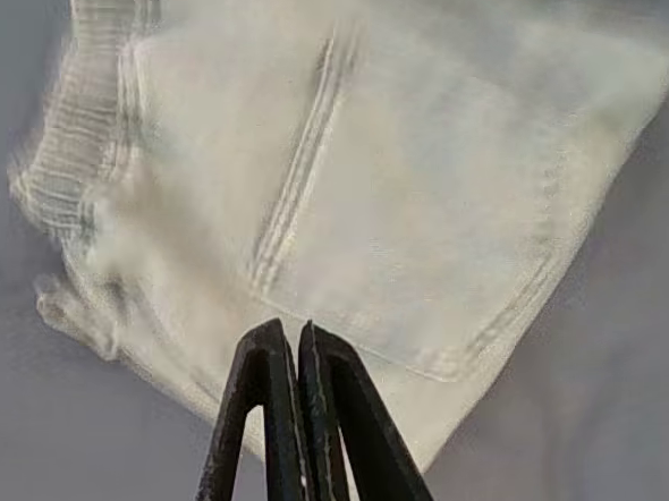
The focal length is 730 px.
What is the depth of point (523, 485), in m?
0.40
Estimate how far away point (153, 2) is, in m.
0.38
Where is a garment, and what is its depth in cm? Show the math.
Position in the image: (338, 132)
Opposite edges: (51, 96), (580, 242)
Size in pixels = sqrt((580 - 51)**2 + (242 - 96)**2) = 549 px
Real size ~ 28.5 cm
Distance = focal length * real size / size in pixels = 730 * 28.5 / 549 = 37.9 cm
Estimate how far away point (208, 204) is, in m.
0.38
